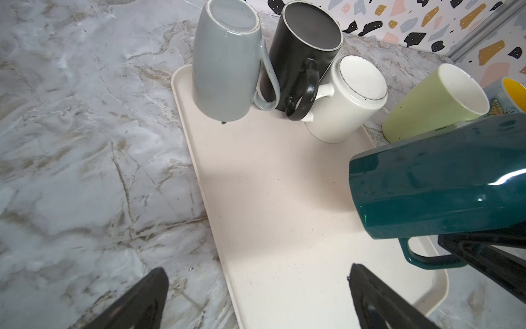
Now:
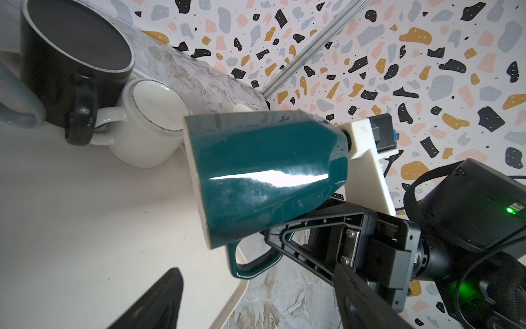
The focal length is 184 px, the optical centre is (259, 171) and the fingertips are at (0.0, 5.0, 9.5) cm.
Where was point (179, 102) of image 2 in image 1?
[377, 72]
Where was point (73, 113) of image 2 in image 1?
[296, 94]
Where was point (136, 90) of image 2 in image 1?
[343, 65]
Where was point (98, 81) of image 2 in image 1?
[318, 61]
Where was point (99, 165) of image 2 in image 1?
[300, 139]
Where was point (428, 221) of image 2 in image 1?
out of view
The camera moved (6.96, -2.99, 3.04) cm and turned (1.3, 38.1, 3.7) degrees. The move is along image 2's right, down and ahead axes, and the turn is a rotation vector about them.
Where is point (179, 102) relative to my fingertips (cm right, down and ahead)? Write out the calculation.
Match in image 1: (377, 72)
Lens distortion: small
Corrected for the turn = (377, 72) rotated by (-1.3, -38.1, -3.7) degrees = (236, 89)
Shift in x = 236 − 179 = 57 px
Pixels from centre = 236 − 259 = -23 px
Depth = (focal length × move right − pixels from centre × move ahead) / shift = (184 × 6.96 − (-23) × 3.04) / 57 = (1280.64 − (-69.92)) / 57 = 1350.56 / 57 = 23.7 cm
Right of the camera ≈ -10.3 cm
Down from the camera ≈ -8.2 cm
From the fingertips = (right, down, depth) − fingertips = (-10.3, -8.2, 23.7) − (0.0, 5.0, 9.5) = (-10.3, -13.2, 14.2) cm
Between the fingers? no
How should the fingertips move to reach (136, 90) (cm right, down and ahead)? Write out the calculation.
Match in image 1: (343, 65)
Lens distortion: small
Corrected for the turn = (343, 65) rotated by (-1.3, -38.1, -3.7) degrees = (208, 75)
Shift in x = 208 − 136 = 72 px
Pixels from centre = 208 − 259 = -51 px
Depth = (focal length × move right − pixels from centre × move ahead) / shift = (184 × 6.96 − (-51) × 3.04) / 72 = (1280.64 − (-155.04)) / 72 = 1435.68 / 72 = 19.9 cm
Right of the camera ≈ -13.3 cm
Down from the camera ≈ -8.2 cm
From the fingertips = (right, down, depth) − fingertips = (-13.3, -8.2, 19.9) − (0.0, 5.0, 9.5) = (-13.3, -13.2, 10.4) cm
Between the fingers? no
